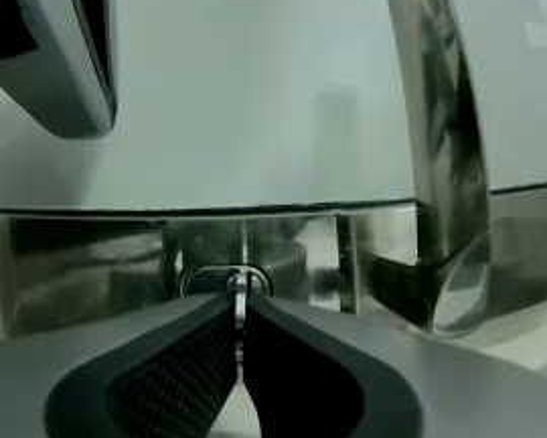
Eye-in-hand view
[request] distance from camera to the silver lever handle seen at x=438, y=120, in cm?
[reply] 8.5
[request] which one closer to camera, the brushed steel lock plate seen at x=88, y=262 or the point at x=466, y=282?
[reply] point at x=466, y=282
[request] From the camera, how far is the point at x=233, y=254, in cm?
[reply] 13.8
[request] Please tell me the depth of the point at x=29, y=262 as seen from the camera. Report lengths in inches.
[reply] 5.2
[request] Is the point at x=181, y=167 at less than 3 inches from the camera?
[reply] No.
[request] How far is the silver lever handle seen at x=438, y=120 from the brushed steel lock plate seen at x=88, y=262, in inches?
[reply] 6.2
